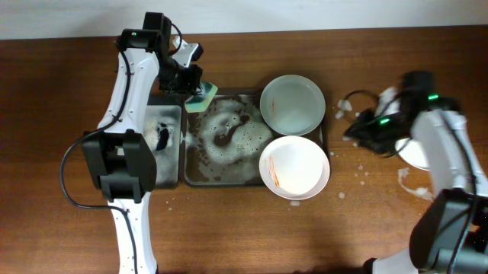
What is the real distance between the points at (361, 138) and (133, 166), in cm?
49.0
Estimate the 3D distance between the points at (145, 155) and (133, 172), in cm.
3.3
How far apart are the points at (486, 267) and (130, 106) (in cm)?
56.1
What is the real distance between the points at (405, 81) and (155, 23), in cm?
52.5
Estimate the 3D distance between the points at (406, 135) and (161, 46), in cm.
50.6
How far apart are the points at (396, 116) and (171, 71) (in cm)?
47.9
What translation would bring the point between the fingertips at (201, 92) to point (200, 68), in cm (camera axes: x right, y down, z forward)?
0.8, -4.3, -9.4
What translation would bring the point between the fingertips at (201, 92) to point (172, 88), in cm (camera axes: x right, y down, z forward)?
-5.7, 0.2, -8.7
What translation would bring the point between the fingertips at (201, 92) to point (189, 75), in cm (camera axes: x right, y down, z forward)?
-1.6, -2.6, -9.9
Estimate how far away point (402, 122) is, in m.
0.650
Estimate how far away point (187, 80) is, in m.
0.801
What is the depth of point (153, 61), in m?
0.635
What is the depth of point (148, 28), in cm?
72.2
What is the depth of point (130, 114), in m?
0.565
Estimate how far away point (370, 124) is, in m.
0.758
